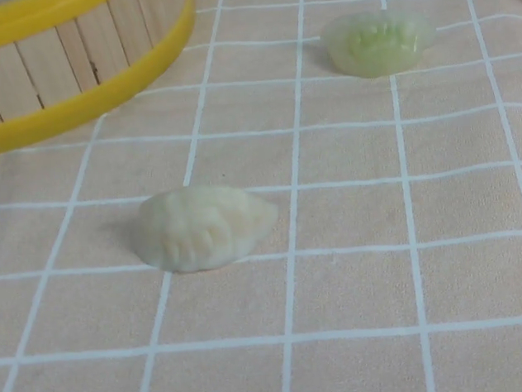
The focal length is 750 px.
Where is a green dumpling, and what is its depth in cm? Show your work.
Pixel: (376, 43)
Endpoints: (327, 49), (434, 37)
Size in pixels = √((434 − 327)² + (49 − 37)²) = 108 px
Actual size ≈ 5.8 cm
Depth = focal length × actual size / size in pixels = 750 × 5.8 / 108 = 40.3 cm
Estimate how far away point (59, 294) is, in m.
0.29
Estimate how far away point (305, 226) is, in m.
0.31
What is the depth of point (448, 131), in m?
0.34
